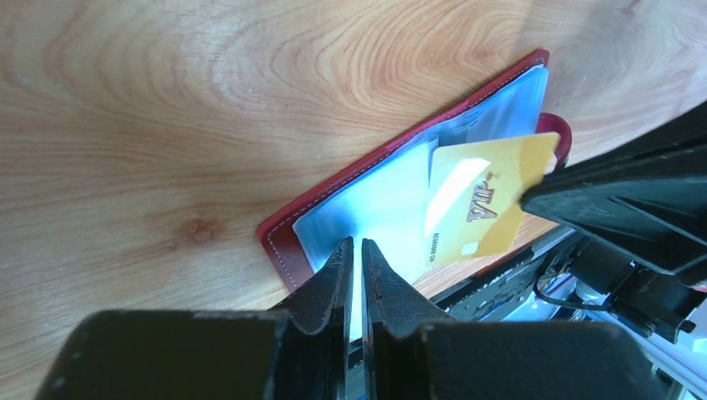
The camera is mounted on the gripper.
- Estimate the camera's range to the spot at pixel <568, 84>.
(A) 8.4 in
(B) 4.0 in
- A
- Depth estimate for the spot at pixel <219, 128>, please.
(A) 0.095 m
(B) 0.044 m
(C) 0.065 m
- A
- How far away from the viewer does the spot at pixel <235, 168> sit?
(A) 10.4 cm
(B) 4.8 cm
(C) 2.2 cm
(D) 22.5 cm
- A
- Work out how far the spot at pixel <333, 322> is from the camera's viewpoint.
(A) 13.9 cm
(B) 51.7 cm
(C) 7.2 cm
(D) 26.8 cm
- C
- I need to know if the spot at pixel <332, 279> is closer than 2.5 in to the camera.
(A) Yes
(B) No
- B
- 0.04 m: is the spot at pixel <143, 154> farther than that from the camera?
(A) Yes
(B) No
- A
